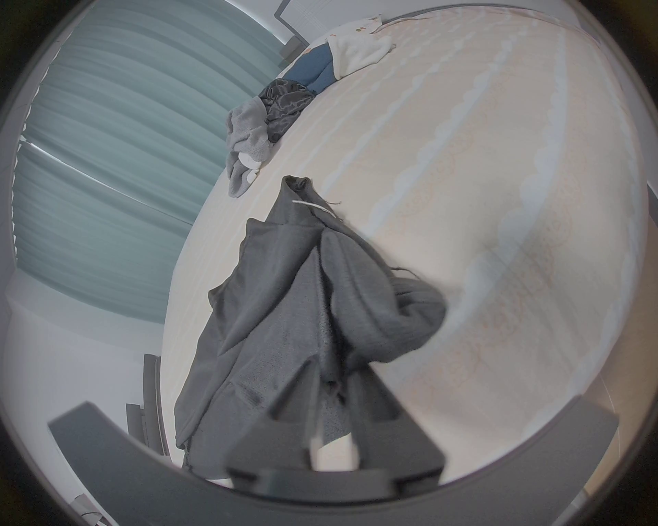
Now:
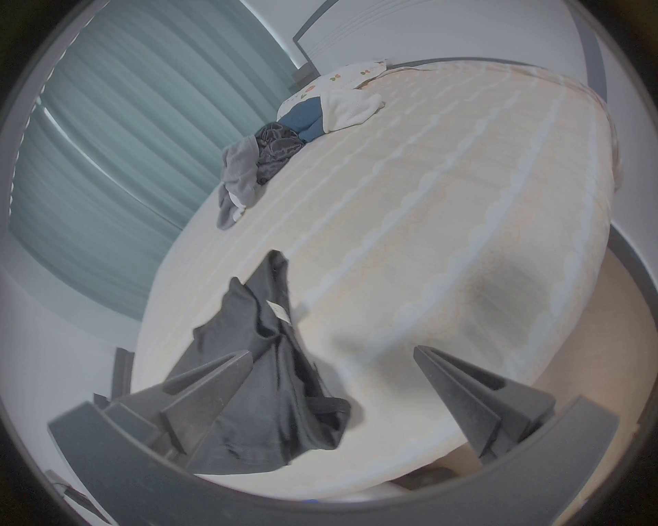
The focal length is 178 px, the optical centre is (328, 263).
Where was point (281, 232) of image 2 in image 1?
[315, 163]
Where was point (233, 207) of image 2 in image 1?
[246, 170]
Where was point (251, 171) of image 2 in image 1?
[261, 127]
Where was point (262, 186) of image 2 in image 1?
[276, 143]
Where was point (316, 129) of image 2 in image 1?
[325, 77]
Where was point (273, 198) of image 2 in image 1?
[293, 145]
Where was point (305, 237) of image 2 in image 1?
[352, 154]
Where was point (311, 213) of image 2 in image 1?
[351, 133]
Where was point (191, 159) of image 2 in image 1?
[191, 153]
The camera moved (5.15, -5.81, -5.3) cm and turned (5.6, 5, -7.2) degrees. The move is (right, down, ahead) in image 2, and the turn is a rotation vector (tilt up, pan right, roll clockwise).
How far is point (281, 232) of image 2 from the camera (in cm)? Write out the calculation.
Match in image 1: (315, 163)
Lens distortion: too large to triangulate
Depth ≈ 26.6 cm
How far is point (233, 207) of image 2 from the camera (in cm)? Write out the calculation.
Match in image 1: (246, 170)
Lens distortion: too large to triangulate
Depth ≈ 43.6 cm
